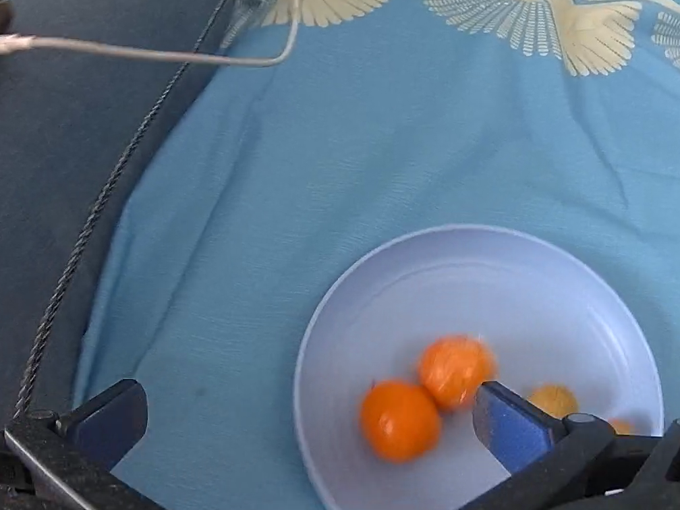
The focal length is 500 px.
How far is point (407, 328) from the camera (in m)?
0.264
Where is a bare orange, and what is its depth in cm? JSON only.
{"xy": [400, 421], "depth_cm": 21.3}
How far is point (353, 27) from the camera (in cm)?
44.5
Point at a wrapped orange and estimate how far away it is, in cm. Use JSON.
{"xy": [456, 372], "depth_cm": 22.1}
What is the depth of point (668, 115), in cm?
37.9
